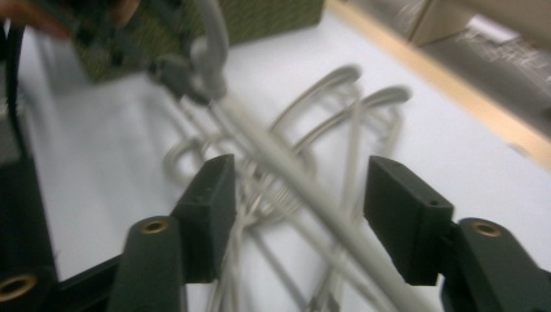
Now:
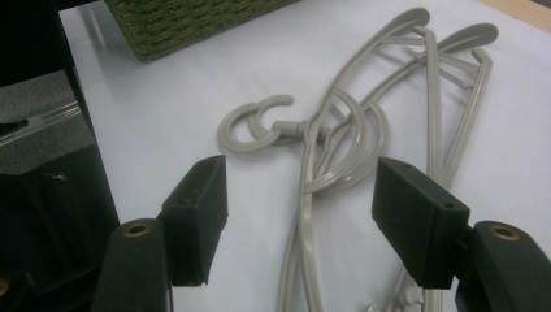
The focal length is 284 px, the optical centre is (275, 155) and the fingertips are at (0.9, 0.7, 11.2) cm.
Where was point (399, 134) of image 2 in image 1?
[324, 176]
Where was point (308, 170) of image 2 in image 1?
[242, 205]
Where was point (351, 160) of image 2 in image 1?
[281, 197]
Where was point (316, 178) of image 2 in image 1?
[249, 212]
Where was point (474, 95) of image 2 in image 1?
[388, 146]
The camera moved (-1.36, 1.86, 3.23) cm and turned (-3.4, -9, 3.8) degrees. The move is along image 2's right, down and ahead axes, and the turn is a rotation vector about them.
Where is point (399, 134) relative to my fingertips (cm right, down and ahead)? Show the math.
In image 1: (324, 176)
Lens distortion: small
Without the rotation = (324, 176) rotated by (3.4, 9, -3.8) degrees = (372, 155)
Disparity in x = 372 - 399 = -27 px
Pixels from centre = 372 - 275 = 97 px
Depth = (focal length * move right - pixels from centre * move ahead) / disparity = (284 * (-1.36) - 97 * 3.23) / (-27) = (-386.24 - 313.31) / (-27) = -699.55 / (-27) = 25.9 cm
Right of the camera = (x - centre x) * depth / focal length = (399 - 275) * 25.9 / 284 = 11.3 cm
Down from the camera = (y - centre y) * depth / focal length = (134 - 155) * 25.9 / 284 = -1.9 cm
Offset = (right, down, depth) - fingertips = (11.3, -1.9, 25.9) - (0.9, 0.7, 11.2) = (10.4, -2.6, 14.7) cm
Would the fingertips close on that exact spot? no
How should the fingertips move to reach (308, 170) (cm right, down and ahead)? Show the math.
In image 1: (242, 205)
Lens distortion: small
Without the rotation = (242, 205) rotated by (3.4, 9, -3.8) degrees = (290, 188)
Disparity in x = 290 - 308 = -18 px
Pixels from centre = 290 - 275 = 15 px
Depth = (focal length * move right - pixels from centre * move ahead) / disparity = (284 * (-1.36) - 15 * 3.23) / (-18) = (-386.24 - 48.45) / (-18) = -434.69 / (-18) = 24.1 cm
Right of the camera = (x - centre x) * depth / focal length = (308 - 275) * 24.1 / 284 = 2.8 cm
Down from the camera = (y - centre y) * depth / focal length = (170 - 155) * 24.1 / 284 = 1.3 cm
Offset = (right, down, depth) - fingertips = (2.8, 1.3, 24.1) - (0.9, 0.7, 11.2) = (1.9, 0.6, 12.9) cm
Would the fingertips close on that exact spot? no
